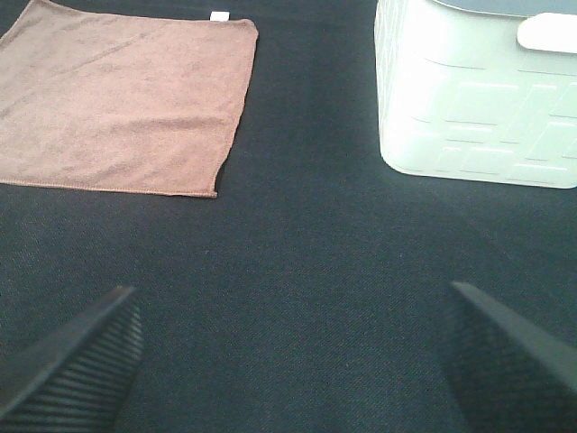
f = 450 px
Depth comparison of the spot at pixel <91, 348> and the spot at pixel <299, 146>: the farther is the spot at pixel <299, 146>.
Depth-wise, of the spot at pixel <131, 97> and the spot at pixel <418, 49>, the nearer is the spot at pixel <418, 49>.
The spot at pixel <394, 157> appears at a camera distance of 46 cm.
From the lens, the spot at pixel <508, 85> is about 36 cm away.
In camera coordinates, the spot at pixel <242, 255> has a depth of 40 cm.
